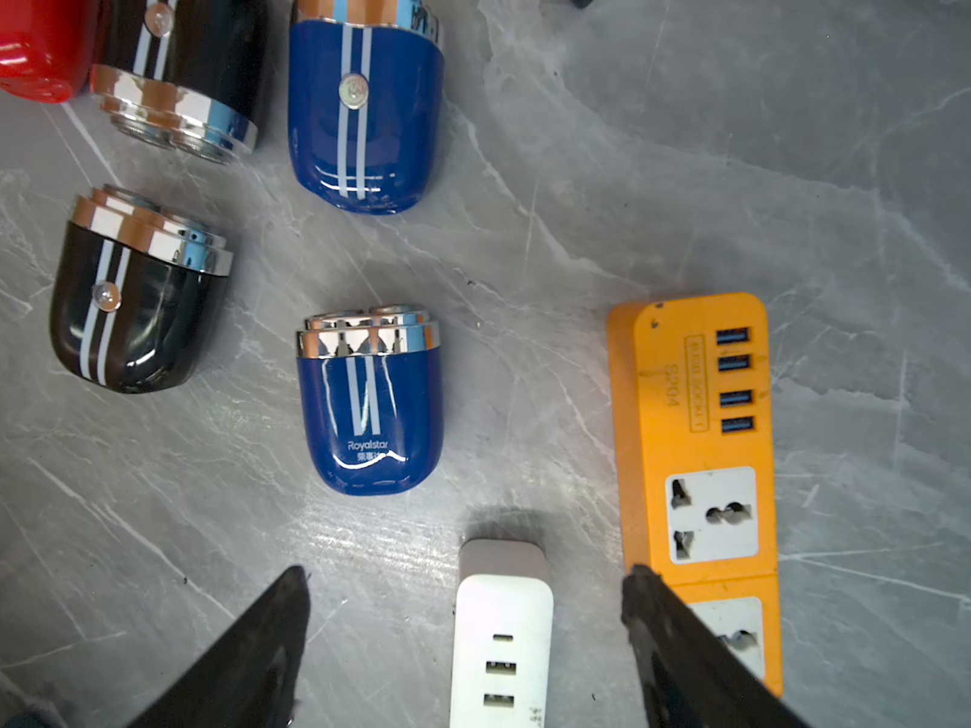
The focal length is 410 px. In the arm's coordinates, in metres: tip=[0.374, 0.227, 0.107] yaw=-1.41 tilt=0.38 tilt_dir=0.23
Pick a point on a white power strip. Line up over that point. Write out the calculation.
White power strip: pixel (506, 595)
Going straight down, the gripper lands at: (474, 456)
Error right in the image ≈ 0.014 m
Error up in the image ≈ -0.046 m
Image right, in the arm's axes = (cos(yaw), sin(yaw)) = (cos(-1.41), sin(-1.41)) = (0.160, -0.987)
Image up, in the arm's axes = (-sin(yaw), cos(yaw)) = (0.987, 0.160)
Move = error right * image right + error up * image up = 0.014 * (0.160, -0.987) + (-0.046) * (0.987, 0.160) = (-0.043, -0.021) m
Goal = tip + move = (0.374, 0.227) + (-0.043, -0.021) = (0.331, 0.206) m
Length of the move = sqrt((-0.043)^2 + (-0.021)^2) = 0.048 m
Already lined up (within 0.02 m)? 0.048 >= 0.02, so no
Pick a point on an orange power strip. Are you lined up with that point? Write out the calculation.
Orange power strip: pixel (688, 350)
Going straight down, the gripper lands at: (474, 456)
Error right in the image ≈ 0.079 m
Error up in the image ≈ 0.049 m
Image right, in the arm's axes = (cos(yaw), sin(yaw)) = (cos(-1.41), sin(-1.41)) = (0.160, -0.987)
Image up, in the arm's axes = (-sin(yaw), cos(yaw)) = (0.987, 0.160)
Move = error right * image right + error up * image up = 0.079 * (0.160, -0.987) + 0.049 * (0.987, 0.160) = (0.061, -0.070) m
Goal = tip + move = (0.374, 0.227) + (0.061, -0.070) = (0.435, 0.157) m
Length of the move = sqrt(0.061^2 + (-0.070)^2) = 0.093 m
Lined up (within 0.02 m)? 0.093 >= 0.02, so no
